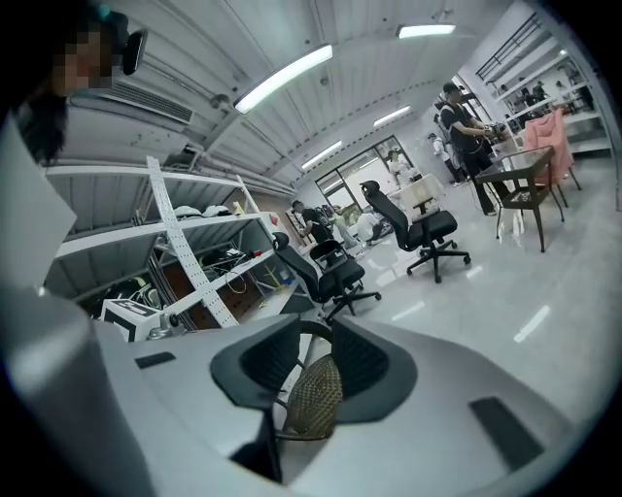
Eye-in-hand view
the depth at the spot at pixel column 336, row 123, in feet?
About 9.1 feet.
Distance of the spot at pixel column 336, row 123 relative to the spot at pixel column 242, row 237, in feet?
About 10.5 feet.
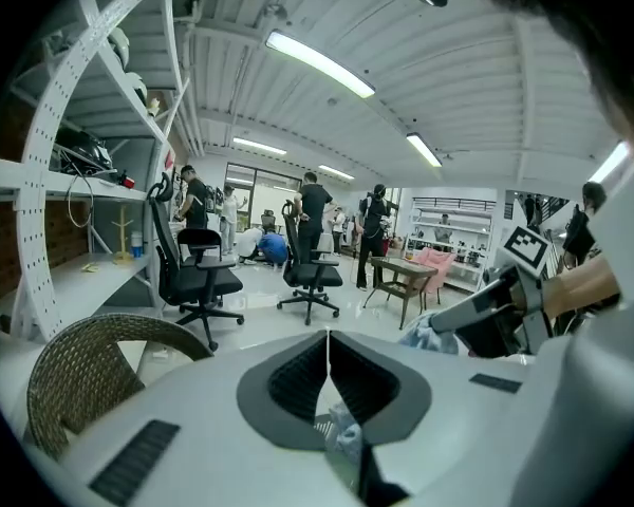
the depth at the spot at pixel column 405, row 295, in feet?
About 5.0 feet.
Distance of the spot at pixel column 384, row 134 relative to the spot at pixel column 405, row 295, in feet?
About 9.4 feet.
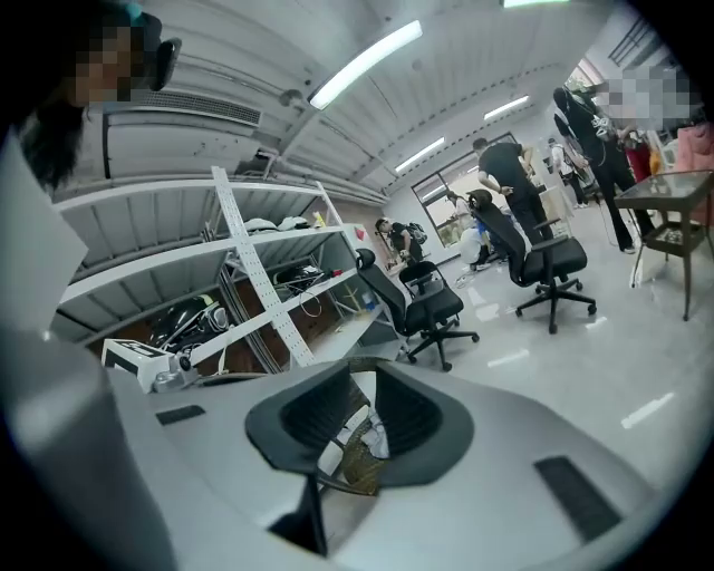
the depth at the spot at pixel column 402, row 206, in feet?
About 15.4 feet.
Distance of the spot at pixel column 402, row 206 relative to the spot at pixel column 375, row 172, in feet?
About 4.9 feet.
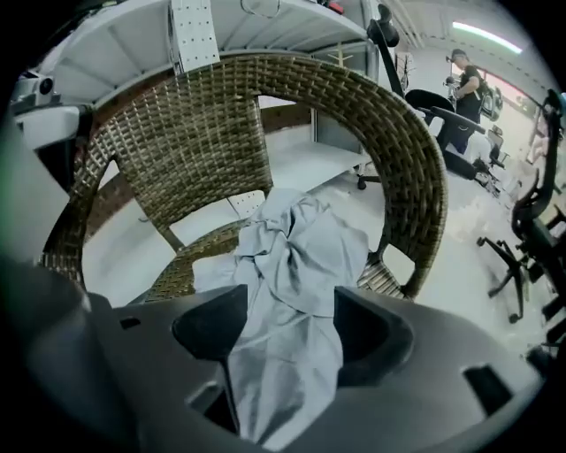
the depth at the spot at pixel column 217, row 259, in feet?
About 0.6 feet.
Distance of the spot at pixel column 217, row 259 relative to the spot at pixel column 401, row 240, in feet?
About 0.8 feet.
